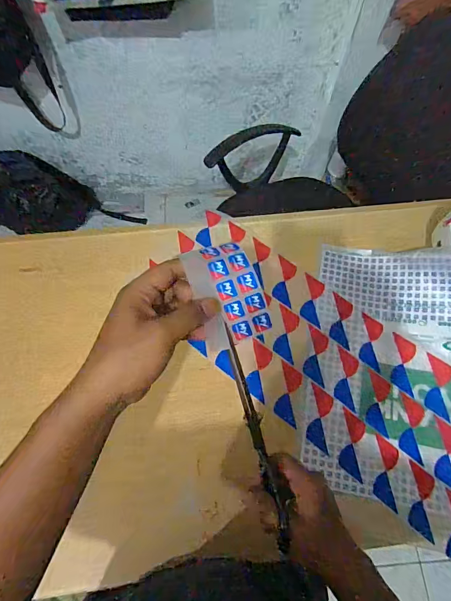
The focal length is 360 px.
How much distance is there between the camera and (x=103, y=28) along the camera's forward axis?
3.326 ft

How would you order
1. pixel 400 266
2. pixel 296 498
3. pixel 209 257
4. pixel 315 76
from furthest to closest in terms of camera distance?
pixel 315 76 → pixel 400 266 → pixel 296 498 → pixel 209 257

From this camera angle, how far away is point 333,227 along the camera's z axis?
0.758 metres

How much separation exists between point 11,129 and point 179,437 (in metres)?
1.241

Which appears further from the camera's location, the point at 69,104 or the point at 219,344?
the point at 69,104

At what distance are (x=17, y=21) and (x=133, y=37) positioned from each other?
0.301m

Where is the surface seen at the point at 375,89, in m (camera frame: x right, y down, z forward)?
(0.402, -0.567, 0.966)

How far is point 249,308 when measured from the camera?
0.319 meters

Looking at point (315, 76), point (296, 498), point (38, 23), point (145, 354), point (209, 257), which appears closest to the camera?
point (145, 354)

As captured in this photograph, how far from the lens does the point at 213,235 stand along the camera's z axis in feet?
2.347

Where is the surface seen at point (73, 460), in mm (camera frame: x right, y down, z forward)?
(-116, 122, 275)

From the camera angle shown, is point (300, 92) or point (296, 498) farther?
point (300, 92)

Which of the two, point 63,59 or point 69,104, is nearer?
point 63,59

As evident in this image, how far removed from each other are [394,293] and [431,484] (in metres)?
0.313

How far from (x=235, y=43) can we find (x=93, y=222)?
2.861ft

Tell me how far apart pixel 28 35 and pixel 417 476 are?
1353mm

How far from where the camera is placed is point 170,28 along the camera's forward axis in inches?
40.98

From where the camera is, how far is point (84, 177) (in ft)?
4.763

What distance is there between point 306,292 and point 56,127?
1.054 meters

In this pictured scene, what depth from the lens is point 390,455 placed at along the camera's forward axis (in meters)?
0.566

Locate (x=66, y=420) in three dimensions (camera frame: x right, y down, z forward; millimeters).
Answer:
(-115, 87, 262)

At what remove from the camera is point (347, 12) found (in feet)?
3.086

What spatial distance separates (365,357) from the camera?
628mm
